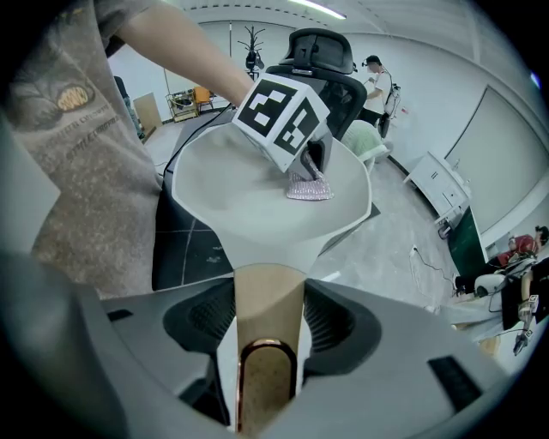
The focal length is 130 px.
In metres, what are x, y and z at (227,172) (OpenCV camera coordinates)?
(-0.086, -0.084, 0.230)

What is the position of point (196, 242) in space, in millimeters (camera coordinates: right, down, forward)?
(-131, 43, 201)

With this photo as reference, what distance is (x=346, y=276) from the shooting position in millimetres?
908

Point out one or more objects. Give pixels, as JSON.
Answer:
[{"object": "beige handle", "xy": [270, 296]}]

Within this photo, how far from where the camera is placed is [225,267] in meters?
0.183

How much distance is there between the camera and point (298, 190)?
24.5 cm

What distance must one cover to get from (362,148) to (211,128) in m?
0.819

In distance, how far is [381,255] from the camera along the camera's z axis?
100.2 cm

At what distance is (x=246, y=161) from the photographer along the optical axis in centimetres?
25.8

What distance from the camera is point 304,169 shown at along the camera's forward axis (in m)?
0.220

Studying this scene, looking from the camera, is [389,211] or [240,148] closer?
[240,148]

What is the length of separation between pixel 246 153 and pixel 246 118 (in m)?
0.143

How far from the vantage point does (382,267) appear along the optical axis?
0.940m

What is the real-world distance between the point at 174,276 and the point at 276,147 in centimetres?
23.8

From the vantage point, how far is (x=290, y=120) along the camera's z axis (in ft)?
0.345

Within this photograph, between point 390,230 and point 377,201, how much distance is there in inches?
16.50

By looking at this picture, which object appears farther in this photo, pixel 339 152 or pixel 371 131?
pixel 371 131

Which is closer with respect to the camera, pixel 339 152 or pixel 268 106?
pixel 268 106
